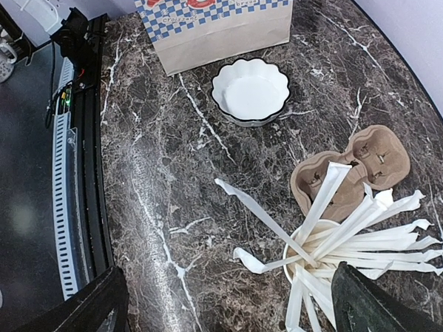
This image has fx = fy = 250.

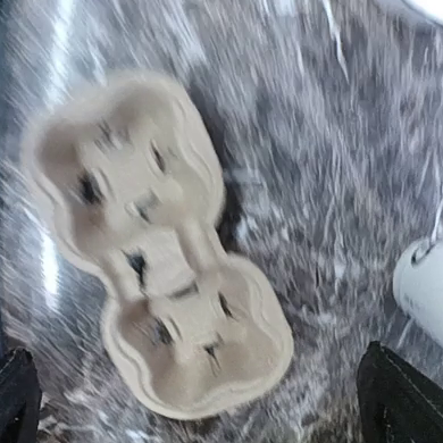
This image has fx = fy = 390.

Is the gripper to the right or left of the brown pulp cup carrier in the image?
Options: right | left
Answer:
right
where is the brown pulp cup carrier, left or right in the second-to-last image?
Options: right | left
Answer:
right
